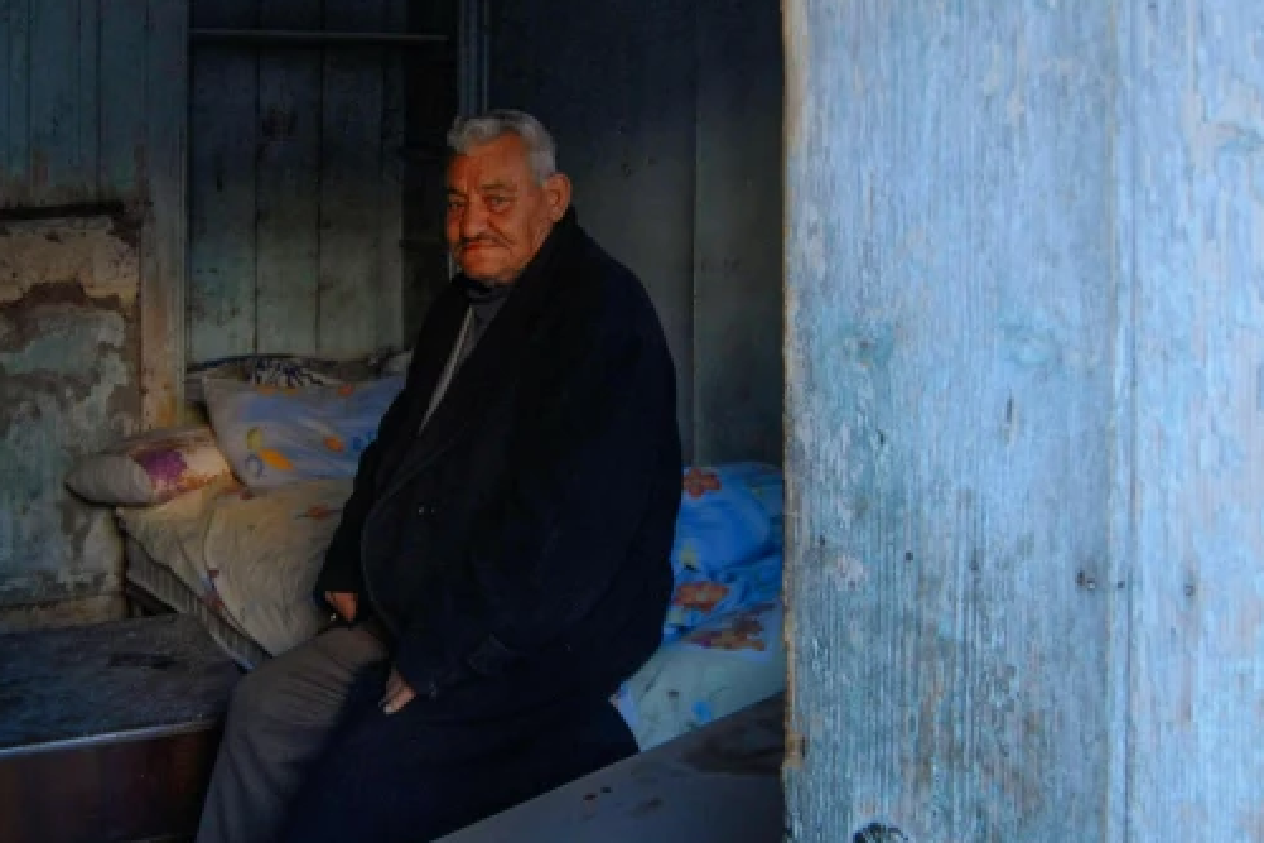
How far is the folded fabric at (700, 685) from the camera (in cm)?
305.9
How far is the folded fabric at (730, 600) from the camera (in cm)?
341.6
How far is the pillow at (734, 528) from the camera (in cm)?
365.6
